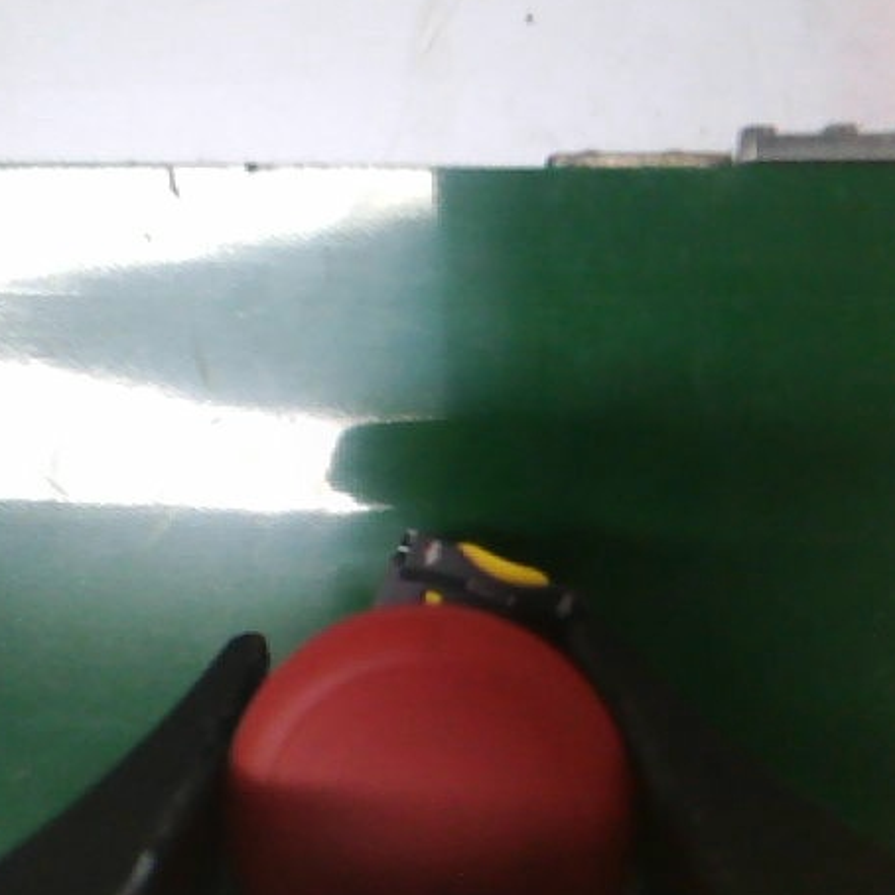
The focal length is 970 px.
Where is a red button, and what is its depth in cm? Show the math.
Position in the image: (430, 773)
Endpoints: (229, 768), (627, 768)
Span in pixels = 627 - 229 = 398 px
True span: about 3.3 cm
Distance = focal length * true span / span in pixels = 970 * 3.3 / 398 = 8.0 cm
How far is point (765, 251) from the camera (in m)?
0.173
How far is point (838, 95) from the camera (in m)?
0.242
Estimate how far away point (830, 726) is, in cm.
17.2
